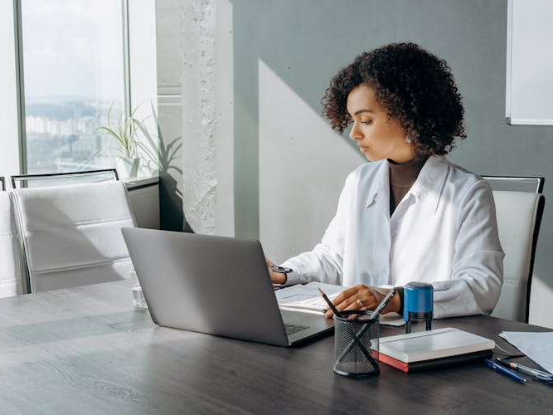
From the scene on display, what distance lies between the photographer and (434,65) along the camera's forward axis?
2.08m

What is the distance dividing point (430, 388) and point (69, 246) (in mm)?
1573

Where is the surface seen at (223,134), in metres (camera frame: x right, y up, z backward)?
(-0.36, 0.49, -4.78)

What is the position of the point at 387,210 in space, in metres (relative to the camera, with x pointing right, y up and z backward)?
(0.33, -0.01, -2.12)

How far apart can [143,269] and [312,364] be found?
517 mm

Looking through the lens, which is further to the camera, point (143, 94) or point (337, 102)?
point (143, 94)

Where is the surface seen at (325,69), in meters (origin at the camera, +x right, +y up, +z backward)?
(0.28, 0.80, -4.11)

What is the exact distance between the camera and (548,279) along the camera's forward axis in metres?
3.19

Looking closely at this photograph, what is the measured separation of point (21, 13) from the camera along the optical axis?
4.63 m

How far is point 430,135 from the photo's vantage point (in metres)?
2.03

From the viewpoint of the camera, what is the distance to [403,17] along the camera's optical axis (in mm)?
3687

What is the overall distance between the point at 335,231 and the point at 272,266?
1.15ft

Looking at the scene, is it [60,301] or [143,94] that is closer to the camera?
[60,301]

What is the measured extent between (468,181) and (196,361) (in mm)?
993

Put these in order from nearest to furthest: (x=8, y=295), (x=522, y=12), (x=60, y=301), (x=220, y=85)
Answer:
(x=60, y=301)
(x=8, y=295)
(x=522, y=12)
(x=220, y=85)

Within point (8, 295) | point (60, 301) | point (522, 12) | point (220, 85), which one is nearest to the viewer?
point (60, 301)

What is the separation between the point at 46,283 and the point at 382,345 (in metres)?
1.42

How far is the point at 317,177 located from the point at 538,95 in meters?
1.45

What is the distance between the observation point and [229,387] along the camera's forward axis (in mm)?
1279

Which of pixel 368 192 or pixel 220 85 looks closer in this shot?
pixel 368 192

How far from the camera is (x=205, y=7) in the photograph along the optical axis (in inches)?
188

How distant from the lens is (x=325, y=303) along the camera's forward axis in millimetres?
1802

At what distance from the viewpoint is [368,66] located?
6.77ft
